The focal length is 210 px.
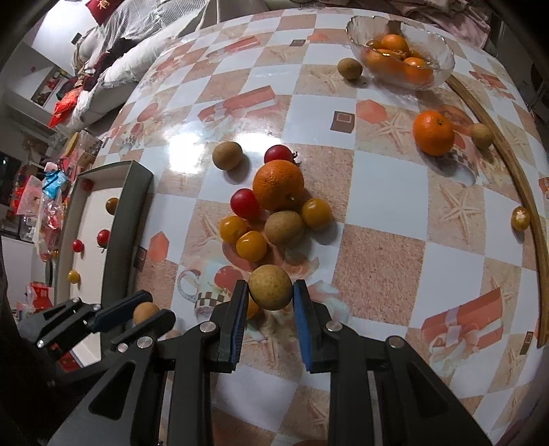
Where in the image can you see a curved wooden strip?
(535, 240)

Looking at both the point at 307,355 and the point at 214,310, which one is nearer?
the point at 307,355

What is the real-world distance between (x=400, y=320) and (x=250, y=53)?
0.366 meters

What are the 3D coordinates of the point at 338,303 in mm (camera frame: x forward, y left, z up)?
(137, -48, -49)

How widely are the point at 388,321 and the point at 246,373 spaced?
0.386 feet

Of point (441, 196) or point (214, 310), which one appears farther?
point (441, 196)

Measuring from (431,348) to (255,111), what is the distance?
0.879 feet

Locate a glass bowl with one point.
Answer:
(443, 58)

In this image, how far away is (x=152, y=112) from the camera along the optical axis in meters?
0.261

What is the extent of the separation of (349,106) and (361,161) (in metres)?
0.063

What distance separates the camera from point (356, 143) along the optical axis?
155 millimetres

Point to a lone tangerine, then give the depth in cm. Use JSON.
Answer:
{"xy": [433, 132], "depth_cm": 11.0}

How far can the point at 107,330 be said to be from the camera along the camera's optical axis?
0.113 meters

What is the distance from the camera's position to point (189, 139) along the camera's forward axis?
0.698 ft

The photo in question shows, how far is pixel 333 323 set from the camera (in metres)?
0.080

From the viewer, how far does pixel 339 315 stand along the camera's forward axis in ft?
0.443

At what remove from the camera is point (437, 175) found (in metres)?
0.129

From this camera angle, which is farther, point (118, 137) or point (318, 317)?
point (118, 137)

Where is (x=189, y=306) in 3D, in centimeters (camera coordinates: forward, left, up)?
(17.2, 7.1, -6.4)

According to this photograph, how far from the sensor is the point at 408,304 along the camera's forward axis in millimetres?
121
